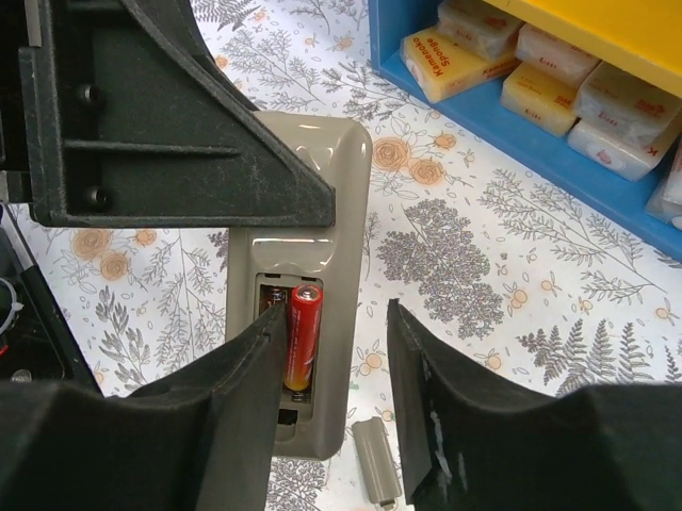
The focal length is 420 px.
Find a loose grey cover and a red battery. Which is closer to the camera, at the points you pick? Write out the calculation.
Loose grey cover: at (375, 459), depth ≈ 30.8 cm
Red battery: at (302, 335), depth ≈ 14.5 cm
Comparison: 14.5 < 30.8
Closer to the camera: red battery
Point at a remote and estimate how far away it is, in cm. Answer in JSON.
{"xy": [343, 201], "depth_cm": 14.1}
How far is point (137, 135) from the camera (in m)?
0.128
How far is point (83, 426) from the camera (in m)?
0.035
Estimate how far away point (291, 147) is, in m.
0.138
